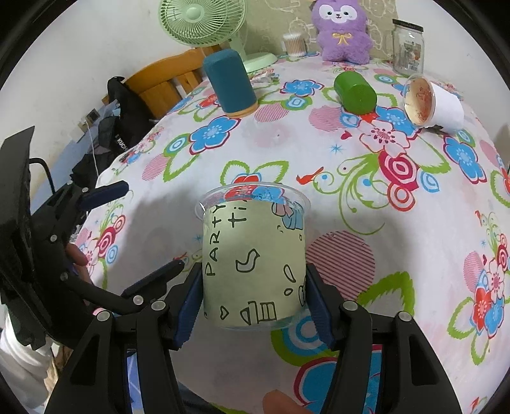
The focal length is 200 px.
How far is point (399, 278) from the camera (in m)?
0.11
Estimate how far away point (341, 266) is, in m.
0.13
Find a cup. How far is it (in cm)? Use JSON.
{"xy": [254, 263], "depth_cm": 8.8}
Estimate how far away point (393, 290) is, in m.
0.11
